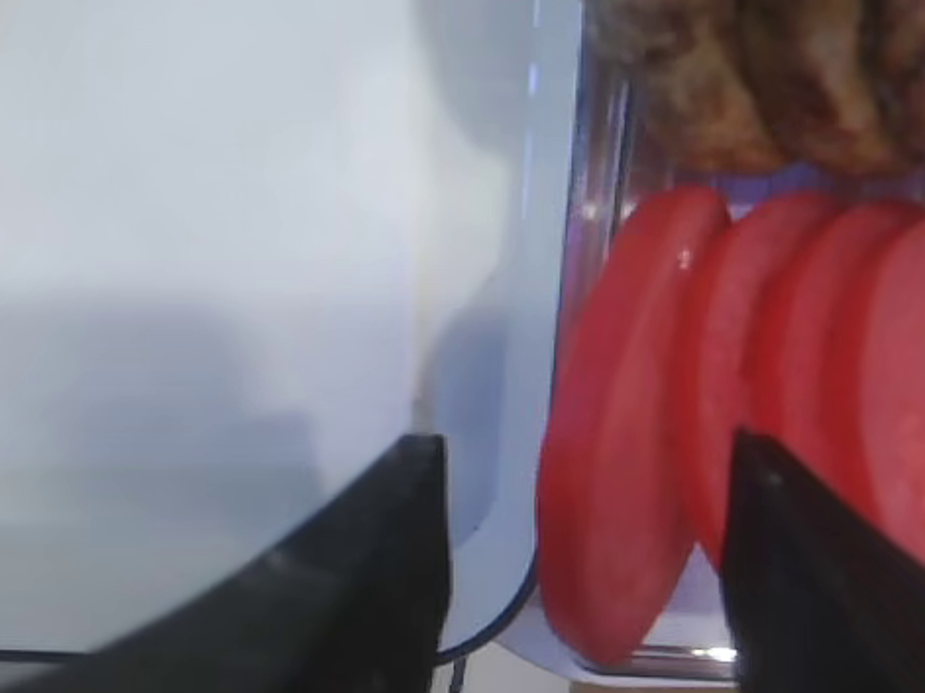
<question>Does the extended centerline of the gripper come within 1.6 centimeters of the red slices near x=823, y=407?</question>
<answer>no</answer>
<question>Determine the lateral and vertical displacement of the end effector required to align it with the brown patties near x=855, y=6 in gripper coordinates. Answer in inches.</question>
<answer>Move the gripper 1.5 inches right and 2.3 inches up.</answer>
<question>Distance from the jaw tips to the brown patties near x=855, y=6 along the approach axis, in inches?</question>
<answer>Roughly 1.6 inches.</answer>
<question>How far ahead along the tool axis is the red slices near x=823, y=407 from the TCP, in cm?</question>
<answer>Looks like 3.7 centimeters.</answer>
